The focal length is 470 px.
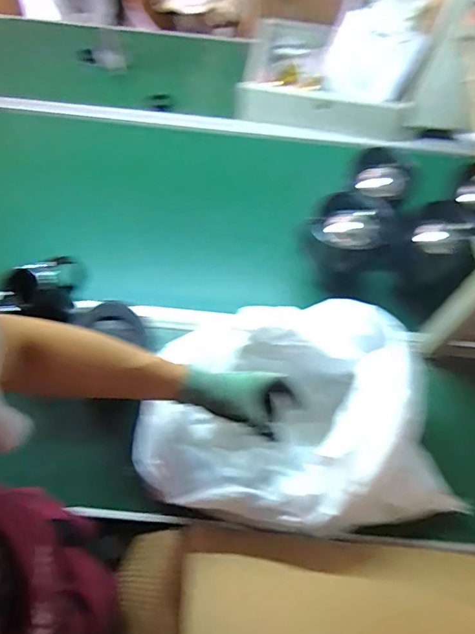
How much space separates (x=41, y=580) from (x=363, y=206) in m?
0.739

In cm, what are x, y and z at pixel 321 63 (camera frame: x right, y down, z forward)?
(19.4, -58.6, 105.9)

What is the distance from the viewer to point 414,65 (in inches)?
39.86

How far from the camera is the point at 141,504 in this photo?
77.9 cm

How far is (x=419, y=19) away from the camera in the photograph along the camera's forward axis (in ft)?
3.105

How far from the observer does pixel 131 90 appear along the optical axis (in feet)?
4.304

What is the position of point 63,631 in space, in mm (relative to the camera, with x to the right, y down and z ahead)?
(-167, 300, 462)

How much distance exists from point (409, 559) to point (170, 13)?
1905mm

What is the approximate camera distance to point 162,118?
1163mm

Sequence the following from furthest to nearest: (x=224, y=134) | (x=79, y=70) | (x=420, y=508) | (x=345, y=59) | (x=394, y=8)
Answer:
1. (x=79, y=70)
2. (x=224, y=134)
3. (x=345, y=59)
4. (x=394, y=8)
5. (x=420, y=508)

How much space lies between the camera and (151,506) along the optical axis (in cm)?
77.3

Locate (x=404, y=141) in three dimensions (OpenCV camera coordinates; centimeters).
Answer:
(42.3, -44.6, 116.6)

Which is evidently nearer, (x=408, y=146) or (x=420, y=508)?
(x=420, y=508)

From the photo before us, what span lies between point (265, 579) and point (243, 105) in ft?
3.292

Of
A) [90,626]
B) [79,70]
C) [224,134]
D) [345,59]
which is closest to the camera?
[90,626]

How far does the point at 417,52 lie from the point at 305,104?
0.872 feet

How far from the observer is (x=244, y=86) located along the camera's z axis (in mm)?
1088

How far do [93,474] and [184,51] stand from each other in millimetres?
1081

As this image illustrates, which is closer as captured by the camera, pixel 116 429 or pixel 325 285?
pixel 116 429

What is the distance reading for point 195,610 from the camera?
52.5 cm

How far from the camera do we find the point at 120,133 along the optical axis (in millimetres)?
1203

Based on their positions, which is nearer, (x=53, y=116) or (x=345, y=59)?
(x=345, y=59)

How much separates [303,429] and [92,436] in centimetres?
35.8
